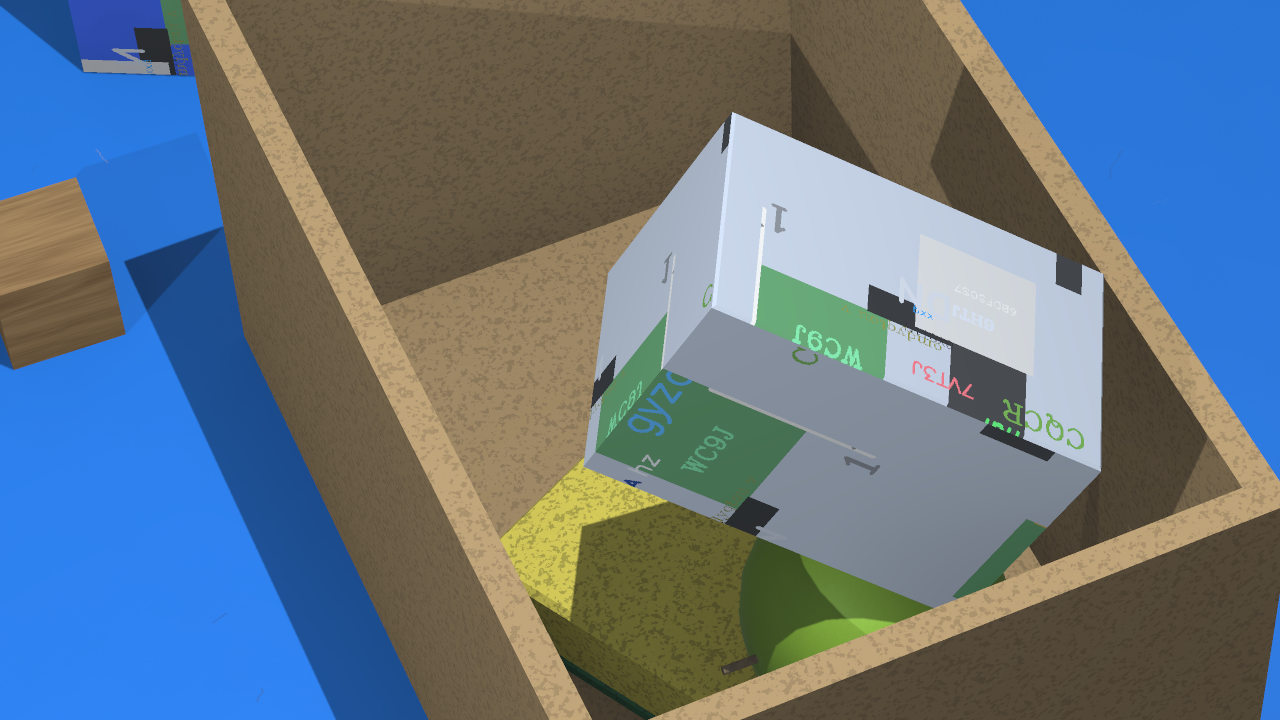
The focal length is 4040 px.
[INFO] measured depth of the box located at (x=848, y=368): 1.010 m
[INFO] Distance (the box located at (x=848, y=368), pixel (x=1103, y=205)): 0.334 m
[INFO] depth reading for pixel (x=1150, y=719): 1.098 m
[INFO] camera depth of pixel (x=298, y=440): 1.270 m
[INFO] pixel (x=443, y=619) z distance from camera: 1.117 m
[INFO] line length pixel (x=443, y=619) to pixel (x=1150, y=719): 0.196 m
